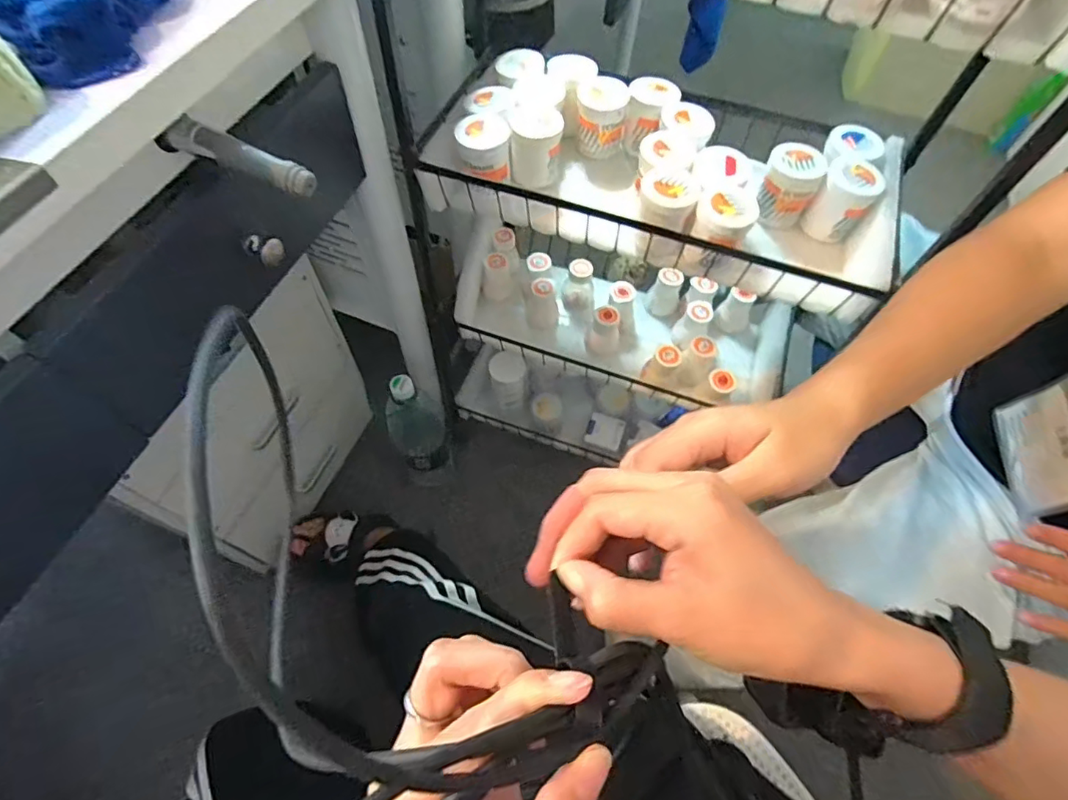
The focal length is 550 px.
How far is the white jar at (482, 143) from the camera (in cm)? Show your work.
Edge pixels: (486, 112), (486, 180)
Actual span ≈ 7.2 cm
Span in pixels = 180 - 112 = 68 px
Depth = focal length × actual span / span in pixels = 550 × 7.2 / 68 = 58.2 cm
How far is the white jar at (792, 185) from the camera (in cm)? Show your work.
Edge pixels: (803, 143), (779, 228)
Actual span ≈ 9.3 cm
Span in pixels = √((803 - 779)² + (228 - 143)²) = 88 px
Depth = focal length × actual span / span in pixels = 550 × 9.3 / 88 = 58.1 cm
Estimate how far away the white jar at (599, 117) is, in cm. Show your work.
Edge pixels: (602, 75), (602, 159)
Actual span ≈ 9.5 cm
Span in pixels = 159 - 75 = 84 px
Depth = focal length × actual span / span in pixels = 550 × 9.5 / 84 = 62.2 cm
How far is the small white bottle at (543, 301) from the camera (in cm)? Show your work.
Edge pixels: (539, 278), (545, 331)
Actual span ≈ 8.0 cm
Span in pixels = √((545 - 539)² + (331 - 278)²) = 53 px
Depth = focal length × actual span / span in pixels = 550 × 8.0 / 53 = 83.0 cm
